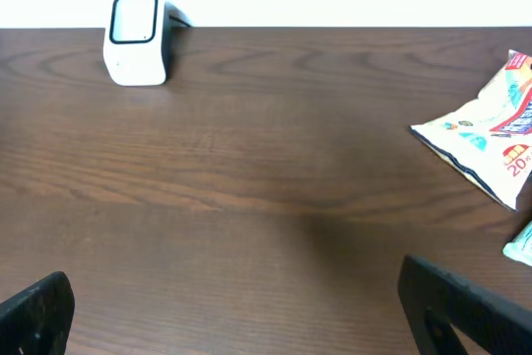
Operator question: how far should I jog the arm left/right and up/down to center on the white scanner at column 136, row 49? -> 13 centimeters left and 5 centimeters up
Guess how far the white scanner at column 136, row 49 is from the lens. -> 46 centimeters
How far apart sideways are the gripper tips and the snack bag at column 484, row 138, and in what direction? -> 28 centimeters right
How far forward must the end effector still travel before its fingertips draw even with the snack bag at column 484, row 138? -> 27 centimeters
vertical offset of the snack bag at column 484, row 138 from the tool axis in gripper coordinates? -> 4 centimeters down
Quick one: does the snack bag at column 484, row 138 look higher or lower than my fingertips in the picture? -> higher
